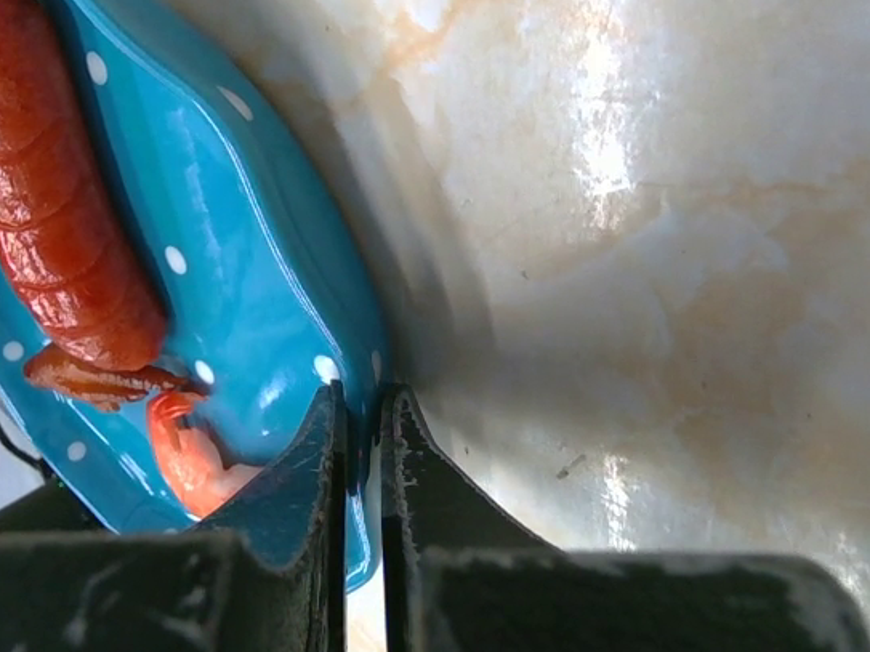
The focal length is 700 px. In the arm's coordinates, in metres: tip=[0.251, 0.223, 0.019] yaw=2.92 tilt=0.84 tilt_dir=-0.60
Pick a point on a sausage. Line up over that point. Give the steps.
Sausage: pixel (13, 128)
Spot straight below the gripper: (401, 378)
Error right in the picture ≈ -0.079 m
Error up in the picture ≈ 0.048 m
Picture right, in the arm's axes = (cos(yaw), sin(yaw)) = (cos(2.92), sin(2.92)) = (-0.976, 0.220)
Picture up, in the arm's axes = (-sin(yaw), cos(yaw)) = (-0.220, -0.976)
Move = error right × picture right + error up × picture up = -0.079 × (-0.976, 0.220) + 0.048 × (-0.220, -0.976) = (0.067, -0.064) m
New position = tip + move = (0.251, 0.223) + (0.067, -0.064) = (0.318, 0.159) m
Distance to move = √(0.067² + (-0.064)²) = 0.093 m
Lined up already (within 0.02 m)? 0.093 ≥ 0.02, so no
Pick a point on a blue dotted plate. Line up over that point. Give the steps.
Blue dotted plate: pixel (231, 218)
Spot straight below the gripper: (401, 378)
Error right in the picture ≈ -0.039 m
Error up in the picture ≈ 0.030 m
Picture right, in the arm's axes = (cos(yaw), sin(yaw)) = (cos(2.92), sin(2.92)) = (-0.976, 0.220)
Picture up, in the arm's axes = (-sin(yaw), cos(yaw)) = (-0.220, -0.976)
Move = error right × picture right + error up × picture up = -0.039 × (-0.976, 0.220) + 0.030 × (-0.220, -0.976) = (0.031, -0.038) m
New position = tip + move = (0.251, 0.223) + (0.031, -0.038) = (0.282, 0.185) m
Distance to move = √(0.031² + (-0.038)²) = 0.049 m
Lined up already (within 0.02 m)? 0.049 ≥ 0.02, so no
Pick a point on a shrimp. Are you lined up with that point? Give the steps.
Shrimp: pixel (202, 482)
Spot straight below the gripper: (401, 378)
Error right in the picture ≈ -0.053 m
Error up in the picture ≈ -0.056 m
Picture right, in the arm's axes = (cos(yaw), sin(yaw)) = (cos(2.92), sin(2.92)) = (-0.976, 0.220)
Picture up, in the arm's axes = (-sin(yaw), cos(yaw)) = (-0.220, -0.976)
Move = error right × picture right + error up × picture up = -0.053 × (-0.976, 0.220) + (-0.056) × (-0.220, -0.976) = (0.064, 0.043) m
New position = tip + move = (0.251, 0.223) + (0.064, 0.043) = (0.315, 0.266) m
Distance to move = √(0.064² + 0.043²) = 0.077 m
Lined up (within 0.02 m)? 0.077 ≥ 0.02, so no
